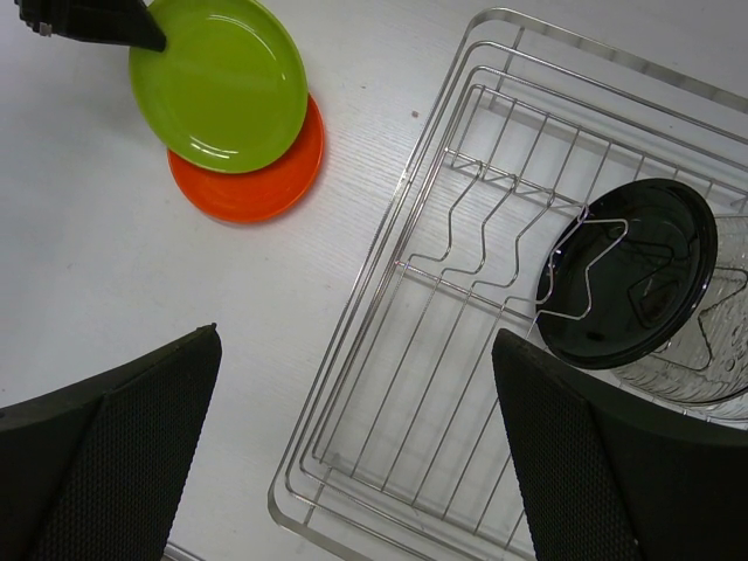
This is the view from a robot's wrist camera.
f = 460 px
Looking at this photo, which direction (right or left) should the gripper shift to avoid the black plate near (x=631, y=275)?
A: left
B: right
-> A
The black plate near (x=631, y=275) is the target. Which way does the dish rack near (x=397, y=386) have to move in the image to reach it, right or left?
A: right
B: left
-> A
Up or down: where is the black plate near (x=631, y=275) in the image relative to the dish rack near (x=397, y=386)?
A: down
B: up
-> B
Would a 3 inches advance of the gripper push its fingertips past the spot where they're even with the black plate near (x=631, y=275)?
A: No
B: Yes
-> A
